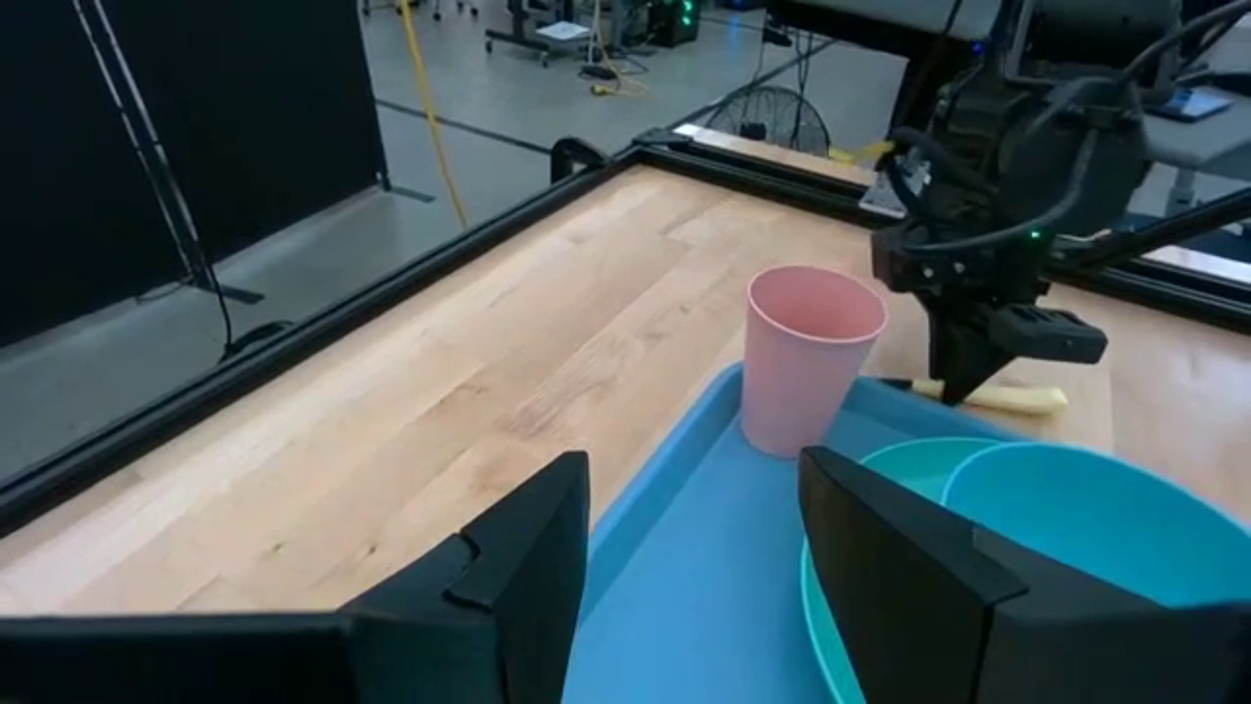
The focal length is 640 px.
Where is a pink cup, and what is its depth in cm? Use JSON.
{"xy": [812, 356], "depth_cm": 36.3}
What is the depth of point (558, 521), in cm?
8.0
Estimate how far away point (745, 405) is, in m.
0.421
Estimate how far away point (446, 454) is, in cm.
40.9
